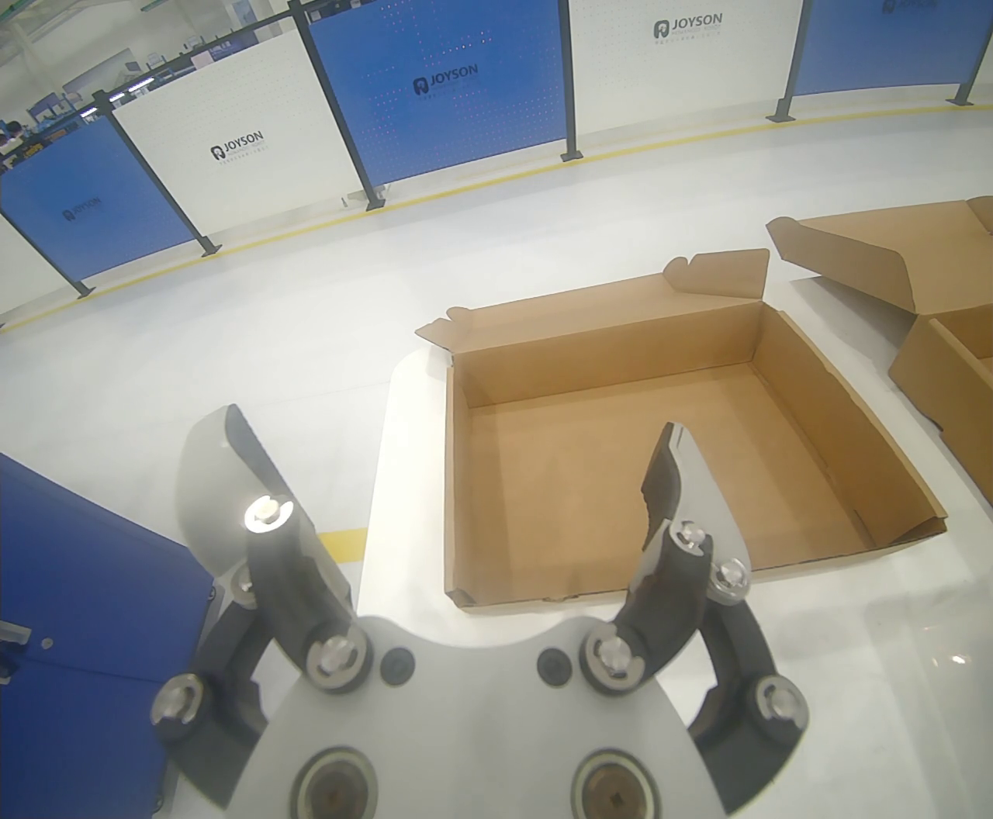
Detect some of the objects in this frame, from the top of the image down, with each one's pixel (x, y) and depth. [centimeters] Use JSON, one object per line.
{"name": "white partition panel", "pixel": [635, 61], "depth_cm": 225.8}
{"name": "blue partition panel", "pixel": [420, 86], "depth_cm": 234.4}
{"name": "white partition panel", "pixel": [250, 134], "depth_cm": 249.8}
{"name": "open cardboard box", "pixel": [559, 406], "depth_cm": 39.4}

